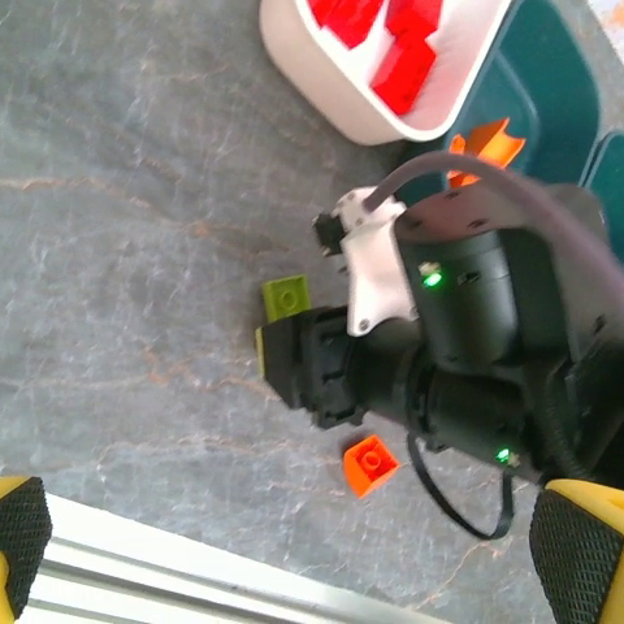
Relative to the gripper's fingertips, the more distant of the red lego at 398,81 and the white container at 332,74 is the red lego.
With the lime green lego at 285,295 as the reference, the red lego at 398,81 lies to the right in the picture.
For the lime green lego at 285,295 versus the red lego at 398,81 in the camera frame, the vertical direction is down.
